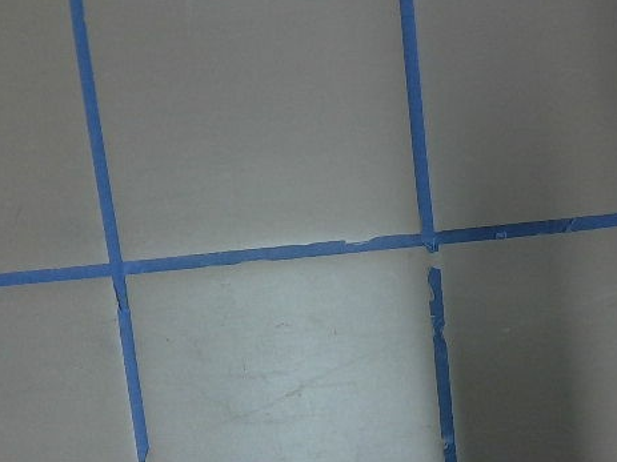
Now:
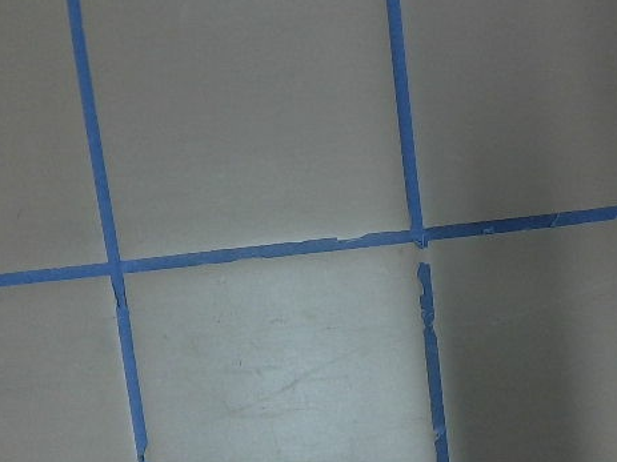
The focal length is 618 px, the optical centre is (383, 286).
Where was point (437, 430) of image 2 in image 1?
[446, 439]
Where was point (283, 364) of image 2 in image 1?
[288, 369]
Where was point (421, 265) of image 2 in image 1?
[432, 270]
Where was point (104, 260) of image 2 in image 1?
[105, 261]
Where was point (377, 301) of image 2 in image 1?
[386, 306]
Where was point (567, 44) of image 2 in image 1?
[585, 43]
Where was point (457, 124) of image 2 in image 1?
[471, 125]
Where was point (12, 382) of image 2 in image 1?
[11, 385]
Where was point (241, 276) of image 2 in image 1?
[246, 279]
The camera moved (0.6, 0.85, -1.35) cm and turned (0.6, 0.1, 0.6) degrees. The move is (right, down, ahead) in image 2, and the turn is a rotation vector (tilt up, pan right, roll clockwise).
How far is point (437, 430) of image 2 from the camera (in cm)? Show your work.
In image 1: (446, 439)
Lens distortion: small
With the camera's turn undone = (446, 439) rotated by (-0.6, -0.1, -0.6) degrees = (447, 445)
Parallax in y = 445 - 430 = 15 px
Pixels from centre = 445 - 286 = 159 px
Depth = (focal length * move down - pixels from centre * move ahead) / parallax = (618 * 0.85 - 159 * (-1.35)) / 15 = (525.3 - (-214.65)) / 15 = 739.95 / 15 = 49.3 cm
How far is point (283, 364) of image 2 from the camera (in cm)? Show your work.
In image 1: (288, 369)
Lens distortion: small
With the camera's turn undone = (288, 369) rotated by (-0.6, -0.1, -0.6) degrees = (288, 377)
Parallax in y = 377 - 364 = 13 px
Pixels from centre = 377 - 286 = 91 px
Depth = (focal length * move down - pixels from centre * move ahead) / parallax = (618 * 0.85 - 91 * (-1.35)) / 13 = (525.3 - (-122.85)) / 13 = 648.15 / 13 = 49.9 cm
